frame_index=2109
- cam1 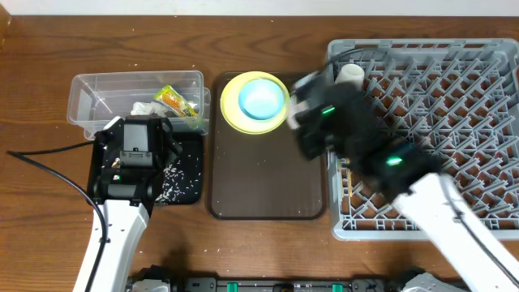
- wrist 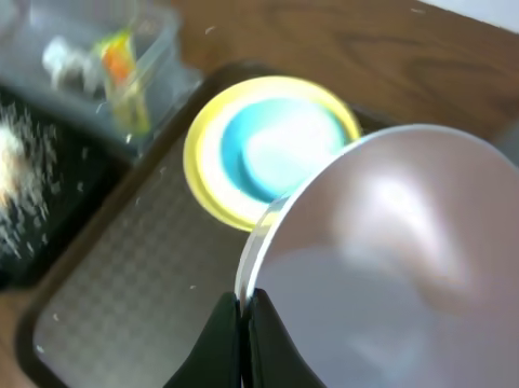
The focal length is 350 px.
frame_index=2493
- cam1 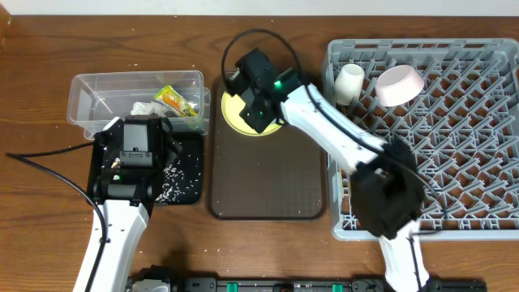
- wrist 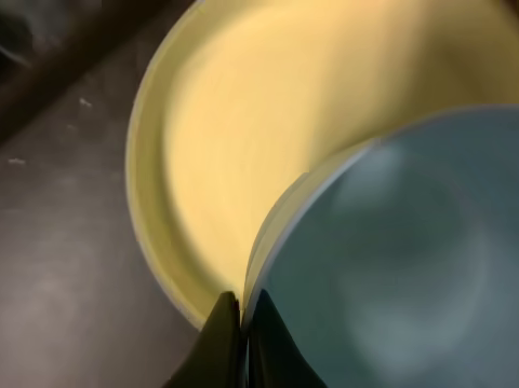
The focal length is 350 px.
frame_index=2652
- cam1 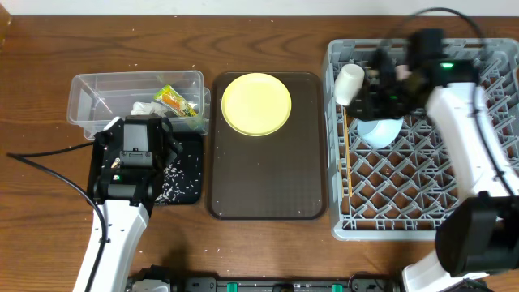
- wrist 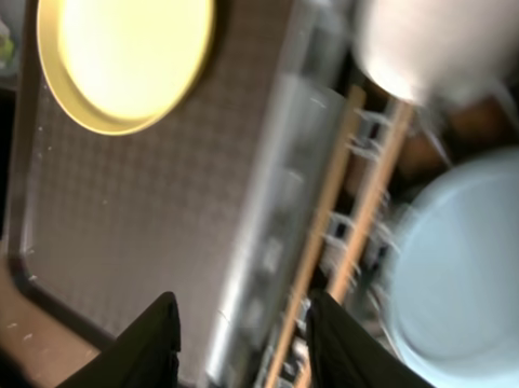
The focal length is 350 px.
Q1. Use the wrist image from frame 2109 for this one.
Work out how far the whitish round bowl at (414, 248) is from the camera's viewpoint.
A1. approximately 14.4 cm

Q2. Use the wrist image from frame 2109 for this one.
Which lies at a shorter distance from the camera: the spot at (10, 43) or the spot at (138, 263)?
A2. the spot at (138, 263)

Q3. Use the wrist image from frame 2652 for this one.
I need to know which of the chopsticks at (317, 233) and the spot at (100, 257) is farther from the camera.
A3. the spot at (100, 257)

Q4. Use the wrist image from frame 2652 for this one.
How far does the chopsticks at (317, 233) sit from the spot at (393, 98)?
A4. approximately 9.5 cm

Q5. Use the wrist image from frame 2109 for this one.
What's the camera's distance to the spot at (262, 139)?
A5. approximately 39.1 cm

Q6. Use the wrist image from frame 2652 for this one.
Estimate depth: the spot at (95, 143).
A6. approximately 32.5 cm

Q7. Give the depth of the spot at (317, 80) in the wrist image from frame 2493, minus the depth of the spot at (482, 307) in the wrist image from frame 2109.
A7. 2.6 cm

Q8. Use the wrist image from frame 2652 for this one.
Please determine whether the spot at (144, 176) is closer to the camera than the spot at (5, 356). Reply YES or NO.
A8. YES

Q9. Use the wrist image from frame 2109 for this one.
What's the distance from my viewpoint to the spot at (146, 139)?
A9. approximately 39.6 cm

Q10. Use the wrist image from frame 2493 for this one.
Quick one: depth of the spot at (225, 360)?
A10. approximately 6.0 cm

